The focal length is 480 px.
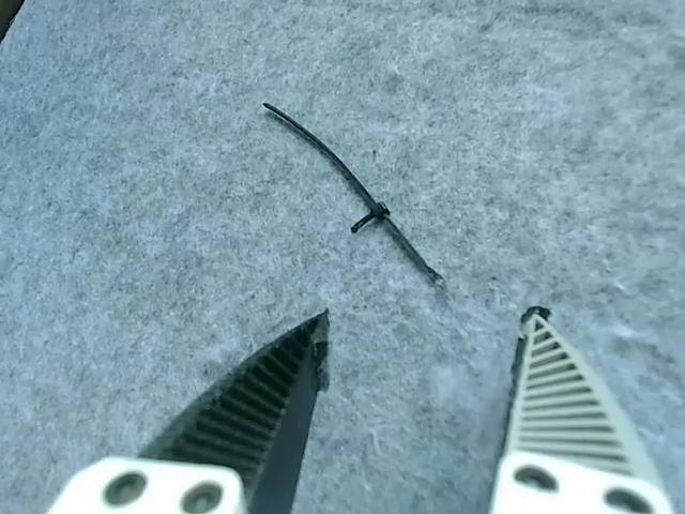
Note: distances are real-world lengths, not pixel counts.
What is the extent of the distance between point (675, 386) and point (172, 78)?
23.3cm

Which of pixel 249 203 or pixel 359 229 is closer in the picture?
pixel 359 229

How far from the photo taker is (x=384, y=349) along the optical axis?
149mm

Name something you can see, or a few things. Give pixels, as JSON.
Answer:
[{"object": "black cable tie", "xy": [379, 211]}]

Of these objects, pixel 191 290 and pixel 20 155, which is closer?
pixel 191 290

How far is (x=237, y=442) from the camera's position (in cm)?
8.9

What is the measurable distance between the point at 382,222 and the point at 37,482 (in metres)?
0.17

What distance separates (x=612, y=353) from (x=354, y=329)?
7.2 centimetres

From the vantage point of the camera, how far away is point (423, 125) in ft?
0.55

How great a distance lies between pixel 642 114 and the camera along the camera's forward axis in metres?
0.14

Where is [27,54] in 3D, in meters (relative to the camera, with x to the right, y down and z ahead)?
(-0.201, -0.129, 0.308)

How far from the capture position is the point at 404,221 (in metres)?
0.16

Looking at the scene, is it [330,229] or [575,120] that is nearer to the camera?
[575,120]

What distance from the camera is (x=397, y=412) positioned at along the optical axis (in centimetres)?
14.2

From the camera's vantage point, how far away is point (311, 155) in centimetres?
18.5

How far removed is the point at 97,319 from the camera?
20.5 cm

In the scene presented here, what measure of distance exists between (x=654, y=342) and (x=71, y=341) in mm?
213

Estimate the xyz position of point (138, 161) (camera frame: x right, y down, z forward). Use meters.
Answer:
(-0.095, -0.044, 0.227)
